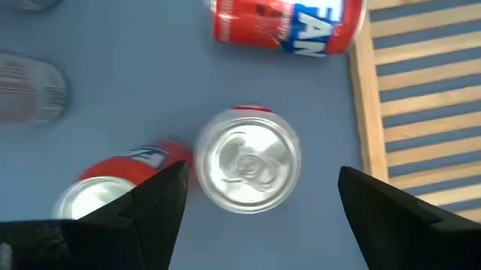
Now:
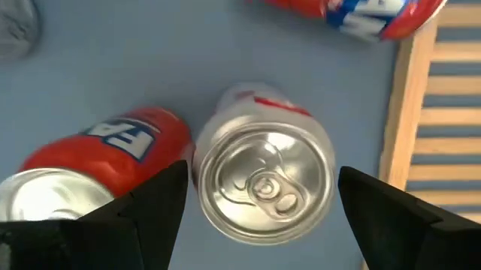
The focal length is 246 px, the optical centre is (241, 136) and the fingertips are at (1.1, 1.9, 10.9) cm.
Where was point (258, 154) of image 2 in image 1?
[241, 145]
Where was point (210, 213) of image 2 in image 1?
[213, 194]
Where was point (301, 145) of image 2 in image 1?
[270, 132]
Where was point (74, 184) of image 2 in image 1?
[114, 186]
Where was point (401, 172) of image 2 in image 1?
[379, 159]
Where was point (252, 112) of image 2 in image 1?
[230, 115]
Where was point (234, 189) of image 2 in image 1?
[226, 171]
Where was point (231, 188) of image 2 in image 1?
[224, 171]
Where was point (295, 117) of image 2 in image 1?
[261, 113]
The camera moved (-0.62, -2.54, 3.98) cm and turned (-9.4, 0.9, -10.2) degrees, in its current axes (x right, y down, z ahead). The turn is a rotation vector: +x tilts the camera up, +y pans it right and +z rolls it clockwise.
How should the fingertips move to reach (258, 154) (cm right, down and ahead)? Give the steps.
In image 1: (241, 145)
Lens distortion: small
With the camera's turn undone = (241, 145) rotated by (9.4, -0.9, 10.2) degrees = (239, 104)
Shift in y = 104 - 154 = -50 px
Pixels from centre = 104 - 136 = -32 px
Depth = (focal length * move down - pixels from centre * move ahead) / shift = (246 * (-2.54) - (-32) * 3.98) / (-50) = (-624.84 - (-127.36)) / (-50) = -497.48 / (-50) = 9.9 cm
Right of the camera = (x - centre x) * depth / focal length = (258 - 241) * 9.9 / 246 = 0.7 cm
Down from the camera = (y - centre y) * depth / focal length = (154 - 136) * 9.9 / 246 = 0.7 cm
Offset = (right, down, depth) - fingertips = (0.7, 0.7, 9.9) - (1.1, 1.9, 10.9) = (-0.4, -1.2, -1.0) cm
Between the fingers? maybe
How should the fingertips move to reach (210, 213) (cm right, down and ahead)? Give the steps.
In image 1: (213, 194)
Lens distortion: small
With the camera's turn undone = (213, 194) rotated by (9.4, -0.9, 10.2) degrees = (204, 147)
Shift in y = 147 - 213 = -66 px
Pixels from centre = 147 - 136 = 11 px
Depth = (focal length * move down - pixels from centre * move ahead) / shift = (246 * (-2.54) - 11 * 3.98) / (-66) = (-624.84 - 43.78) / (-66) = -668.62 / (-66) = 10.1 cm
Right of the camera = (x - centre x) * depth / focal length = (210 - 241) * 10.1 / 246 = -1.3 cm
Down from the camera = (y - centre y) * depth / focal length = (213 - 136) * 10.1 / 246 = 3.2 cm
Offset = (right, down, depth) - fingertips = (-1.3, 3.2, 10.1) - (1.1, 1.9, 10.9) = (-2.4, 1.3, -0.8) cm
Between the fingers? maybe
